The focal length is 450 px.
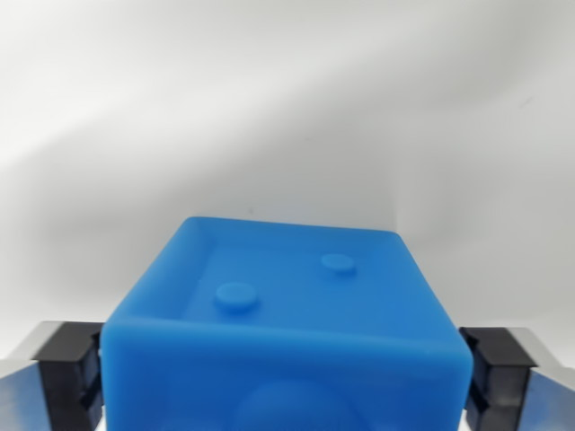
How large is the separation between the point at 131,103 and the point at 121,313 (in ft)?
0.18

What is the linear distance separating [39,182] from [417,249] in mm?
95

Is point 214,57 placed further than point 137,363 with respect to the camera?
Yes

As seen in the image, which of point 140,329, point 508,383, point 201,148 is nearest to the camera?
point 140,329

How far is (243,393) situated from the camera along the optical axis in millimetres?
71

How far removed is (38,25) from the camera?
10.1cm

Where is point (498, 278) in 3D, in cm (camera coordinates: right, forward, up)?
(5.3, 11.8, -1.6)

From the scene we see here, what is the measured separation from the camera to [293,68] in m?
0.10

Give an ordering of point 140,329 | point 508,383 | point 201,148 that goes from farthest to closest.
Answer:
1. point 201,148
2. point 508,383
3. point 140,329

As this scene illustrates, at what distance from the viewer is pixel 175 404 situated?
7.1cm

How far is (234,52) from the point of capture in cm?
10.2

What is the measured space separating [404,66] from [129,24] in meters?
0.06

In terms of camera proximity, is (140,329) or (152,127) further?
(152,127)

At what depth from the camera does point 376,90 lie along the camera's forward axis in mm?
104

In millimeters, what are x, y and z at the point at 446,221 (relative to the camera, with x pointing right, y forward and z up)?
(38, 114, -1)

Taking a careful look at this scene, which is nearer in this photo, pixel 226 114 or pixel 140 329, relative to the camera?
pixel 140 329

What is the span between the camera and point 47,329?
9.7 cm

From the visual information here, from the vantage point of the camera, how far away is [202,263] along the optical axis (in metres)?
0.09

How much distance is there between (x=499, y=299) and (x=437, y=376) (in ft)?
0.20

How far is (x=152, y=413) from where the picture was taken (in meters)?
0.07

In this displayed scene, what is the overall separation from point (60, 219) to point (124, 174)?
2.1 cm

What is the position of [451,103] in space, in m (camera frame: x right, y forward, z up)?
(0.036, 0.105, 0.026)

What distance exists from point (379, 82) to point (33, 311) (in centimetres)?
10.7
